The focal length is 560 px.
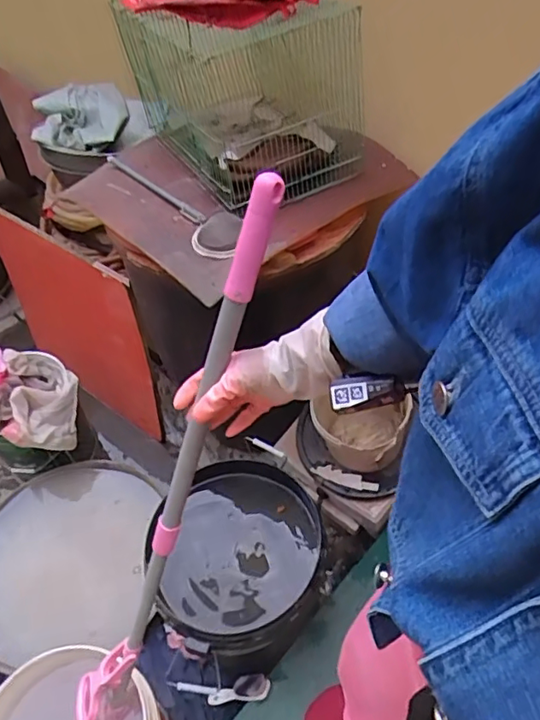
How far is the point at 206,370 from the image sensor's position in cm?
65.3

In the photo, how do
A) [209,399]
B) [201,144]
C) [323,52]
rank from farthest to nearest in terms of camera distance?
[201,144]
[323,52]
[209,399]

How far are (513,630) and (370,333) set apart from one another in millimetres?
312

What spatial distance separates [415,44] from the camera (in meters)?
1.229

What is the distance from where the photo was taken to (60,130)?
5.836 ft

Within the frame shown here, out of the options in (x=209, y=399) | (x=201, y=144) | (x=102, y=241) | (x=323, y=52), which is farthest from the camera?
(x=102, y=241)

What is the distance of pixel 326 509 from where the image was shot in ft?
4.907

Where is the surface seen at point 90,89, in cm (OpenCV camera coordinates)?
(-57.5, -86.6, 181.8)

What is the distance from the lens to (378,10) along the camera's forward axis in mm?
1097

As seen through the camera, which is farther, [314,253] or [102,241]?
[102,241]

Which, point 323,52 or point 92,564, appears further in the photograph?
point 92,564

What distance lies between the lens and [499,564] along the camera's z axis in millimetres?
223

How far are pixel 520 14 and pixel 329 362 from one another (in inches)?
51.84

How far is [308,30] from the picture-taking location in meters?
1.055

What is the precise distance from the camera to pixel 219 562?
118.8 centimetres

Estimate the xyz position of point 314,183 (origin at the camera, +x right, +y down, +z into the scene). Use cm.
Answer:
(9.9, -38.6, 122.5)

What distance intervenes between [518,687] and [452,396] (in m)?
0.121

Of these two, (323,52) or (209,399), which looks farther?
(323,52)

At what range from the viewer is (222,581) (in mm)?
1145

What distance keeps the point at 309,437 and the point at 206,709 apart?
658mm

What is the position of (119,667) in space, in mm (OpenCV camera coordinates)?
(-249, 509, 946)

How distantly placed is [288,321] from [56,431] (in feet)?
2.373

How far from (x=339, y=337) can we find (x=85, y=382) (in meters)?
1.485
